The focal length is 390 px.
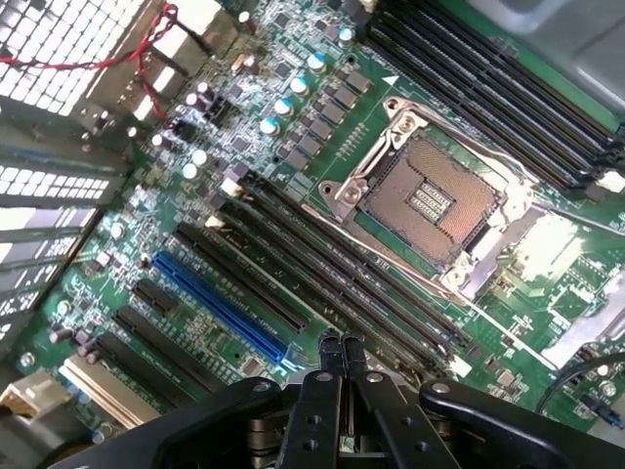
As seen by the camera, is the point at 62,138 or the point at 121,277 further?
the point at 121,277

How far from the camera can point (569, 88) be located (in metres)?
0.192

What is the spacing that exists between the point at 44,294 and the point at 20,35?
149 mm

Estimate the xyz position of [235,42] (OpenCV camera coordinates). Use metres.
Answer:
(-0.041, -0.107, 0.208)

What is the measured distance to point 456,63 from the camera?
19.6cm

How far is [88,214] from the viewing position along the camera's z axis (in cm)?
21.2

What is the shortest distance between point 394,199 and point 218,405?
0.464 ft

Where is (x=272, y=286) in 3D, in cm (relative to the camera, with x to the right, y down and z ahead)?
(-2.2, 2.7, 21.4)

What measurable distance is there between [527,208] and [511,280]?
0.038 m

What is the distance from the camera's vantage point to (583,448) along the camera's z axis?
7.6 cm

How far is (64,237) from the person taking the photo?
8.22 inches

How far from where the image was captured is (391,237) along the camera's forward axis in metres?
0.205

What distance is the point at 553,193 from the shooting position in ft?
0.638

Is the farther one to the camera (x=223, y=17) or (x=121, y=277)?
(x=121, y=277)

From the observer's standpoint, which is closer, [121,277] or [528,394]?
[528,394]

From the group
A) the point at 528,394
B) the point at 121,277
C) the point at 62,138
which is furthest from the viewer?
the point at 121,277

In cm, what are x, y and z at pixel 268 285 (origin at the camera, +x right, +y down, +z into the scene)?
(-2.4, 2.6, 21.4)

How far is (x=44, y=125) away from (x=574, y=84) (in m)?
0.254

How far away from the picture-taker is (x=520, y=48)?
193mm

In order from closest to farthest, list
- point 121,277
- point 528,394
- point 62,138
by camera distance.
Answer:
point 62,138 < point 528,394 < point 121,277

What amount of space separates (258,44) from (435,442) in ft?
0.667

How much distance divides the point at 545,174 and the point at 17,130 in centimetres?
24.1

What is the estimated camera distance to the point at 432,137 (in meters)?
0.200
